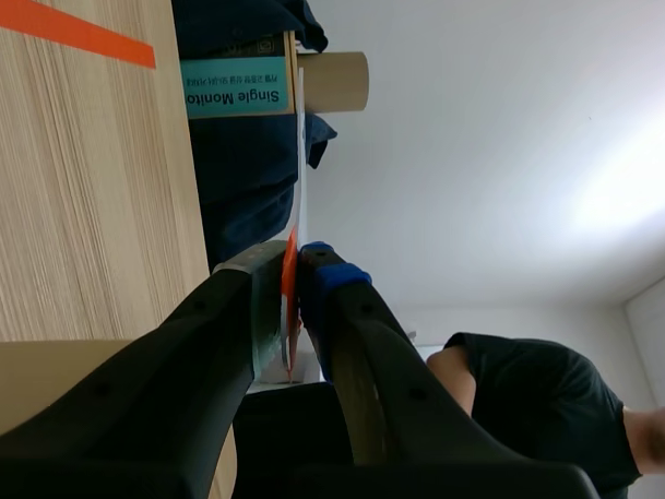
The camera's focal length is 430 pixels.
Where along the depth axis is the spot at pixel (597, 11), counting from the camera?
About 883 millimeters
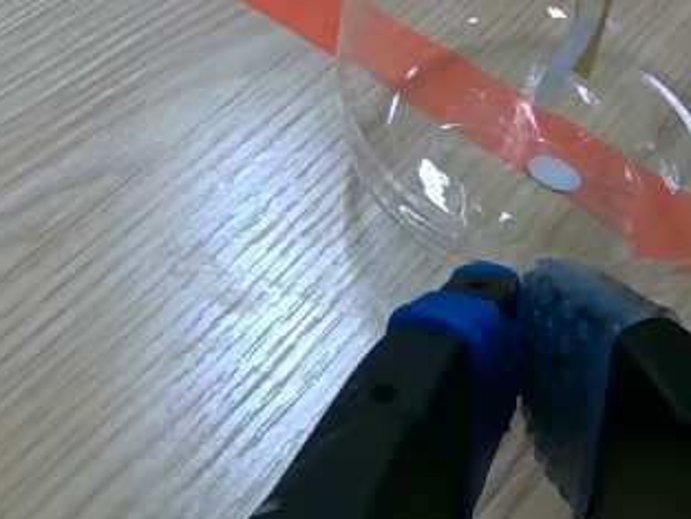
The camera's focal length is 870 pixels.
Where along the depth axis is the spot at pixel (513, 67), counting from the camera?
About 208 millimeters
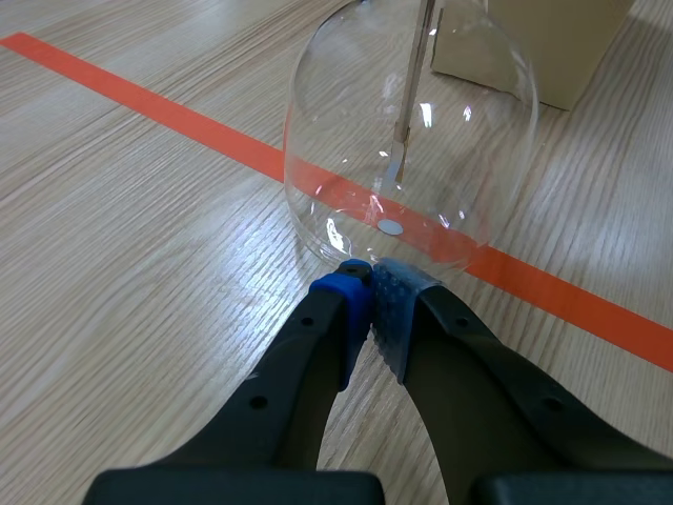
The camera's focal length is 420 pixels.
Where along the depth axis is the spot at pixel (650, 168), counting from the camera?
About 229 millimeters
